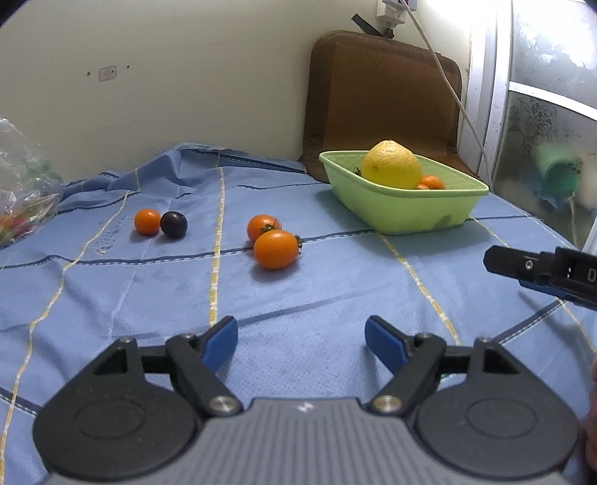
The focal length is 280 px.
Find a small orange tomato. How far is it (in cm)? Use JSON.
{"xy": [276, 250], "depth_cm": 20.7}
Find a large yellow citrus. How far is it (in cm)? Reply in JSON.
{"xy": [390, 165], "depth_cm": 26.1}
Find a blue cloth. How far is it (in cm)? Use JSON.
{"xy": [301, 317], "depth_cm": 17.7}
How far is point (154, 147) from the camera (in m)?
0.41
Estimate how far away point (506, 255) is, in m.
0.14
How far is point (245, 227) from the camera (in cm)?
27.8
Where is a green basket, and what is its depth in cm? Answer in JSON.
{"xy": [392, 211], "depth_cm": 24.8}
